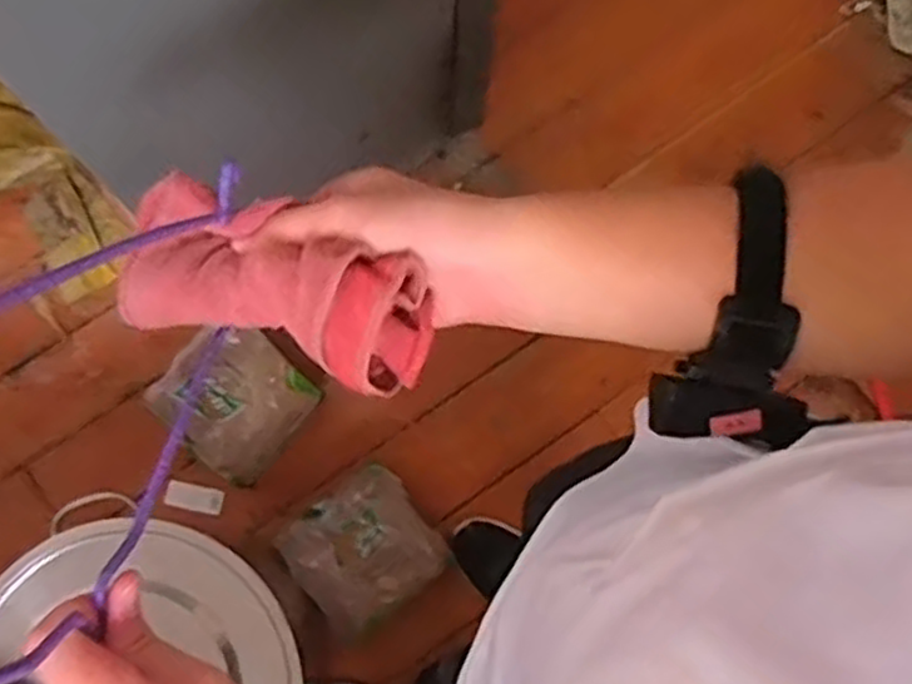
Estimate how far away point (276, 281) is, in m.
0.423
